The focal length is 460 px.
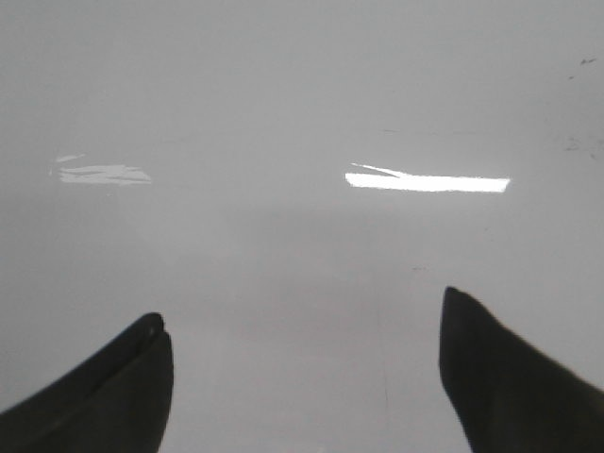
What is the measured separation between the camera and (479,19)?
1.048 ft

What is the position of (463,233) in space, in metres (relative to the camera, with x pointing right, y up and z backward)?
(0.113, -0.012, -0.321)

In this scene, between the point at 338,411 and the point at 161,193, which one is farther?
the point at 161,193

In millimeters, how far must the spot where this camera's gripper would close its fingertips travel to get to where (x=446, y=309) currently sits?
34

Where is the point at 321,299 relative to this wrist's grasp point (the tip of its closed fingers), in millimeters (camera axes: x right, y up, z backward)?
(13, -29, -222)

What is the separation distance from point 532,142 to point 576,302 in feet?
0.357

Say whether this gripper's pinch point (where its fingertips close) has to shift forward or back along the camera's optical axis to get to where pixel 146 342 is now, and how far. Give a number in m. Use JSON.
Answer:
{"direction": "back", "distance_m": 0.018}

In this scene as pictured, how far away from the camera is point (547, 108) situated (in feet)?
1.025

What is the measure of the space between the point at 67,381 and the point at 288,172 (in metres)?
0.271

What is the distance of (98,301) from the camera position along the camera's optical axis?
374 millimetres

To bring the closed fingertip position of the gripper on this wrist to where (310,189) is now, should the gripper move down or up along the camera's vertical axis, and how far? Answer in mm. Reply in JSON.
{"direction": "up", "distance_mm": 51}

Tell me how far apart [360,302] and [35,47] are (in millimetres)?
332

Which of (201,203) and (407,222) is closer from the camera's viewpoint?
(407,222)

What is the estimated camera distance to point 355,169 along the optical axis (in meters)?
0.336

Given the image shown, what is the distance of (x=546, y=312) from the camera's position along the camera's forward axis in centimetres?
30.8

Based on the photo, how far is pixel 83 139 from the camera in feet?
1.238

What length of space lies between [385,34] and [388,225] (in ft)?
0.443

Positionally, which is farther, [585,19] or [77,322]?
[77,322]

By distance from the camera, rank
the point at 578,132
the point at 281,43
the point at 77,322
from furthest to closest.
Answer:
the point at 77,322 → the point at 281,43 → the point at 578,132

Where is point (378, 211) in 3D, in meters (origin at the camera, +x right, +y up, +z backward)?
(0.057, 0.003, -0.332)

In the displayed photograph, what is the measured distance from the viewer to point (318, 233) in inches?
13.39

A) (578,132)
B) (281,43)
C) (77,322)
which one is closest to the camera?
(578,132)

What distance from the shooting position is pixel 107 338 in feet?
1.217

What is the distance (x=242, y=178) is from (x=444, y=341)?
0.841ft

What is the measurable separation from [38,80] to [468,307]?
39.5 centimetres

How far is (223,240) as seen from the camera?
354 mm

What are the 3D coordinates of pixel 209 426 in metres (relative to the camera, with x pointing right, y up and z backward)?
(-0.067, -0.158, -0.353)
